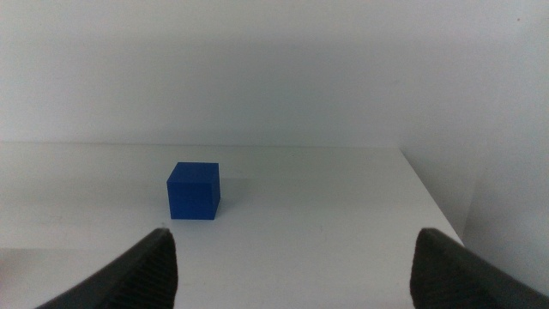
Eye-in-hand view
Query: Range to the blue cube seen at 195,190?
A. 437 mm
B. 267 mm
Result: A
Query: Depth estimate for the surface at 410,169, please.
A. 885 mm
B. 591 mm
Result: B
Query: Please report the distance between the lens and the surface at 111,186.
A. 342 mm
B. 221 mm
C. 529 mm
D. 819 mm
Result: C
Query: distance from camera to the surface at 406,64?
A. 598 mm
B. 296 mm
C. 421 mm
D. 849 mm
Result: A
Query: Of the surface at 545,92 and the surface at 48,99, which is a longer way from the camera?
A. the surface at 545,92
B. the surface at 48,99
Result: B
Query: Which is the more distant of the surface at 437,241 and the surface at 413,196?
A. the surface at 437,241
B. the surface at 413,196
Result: B
